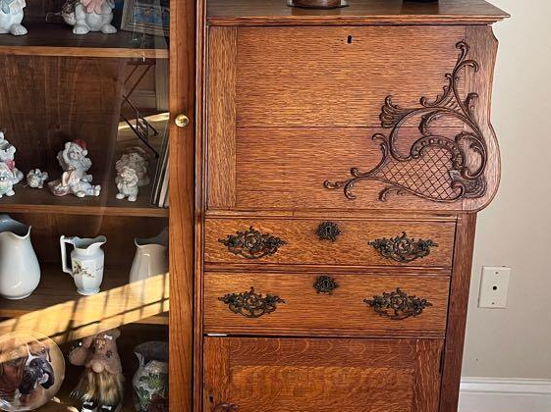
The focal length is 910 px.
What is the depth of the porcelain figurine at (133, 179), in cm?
193.8
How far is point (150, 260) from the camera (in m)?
1.959
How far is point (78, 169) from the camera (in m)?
1.964
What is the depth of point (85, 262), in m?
2.012
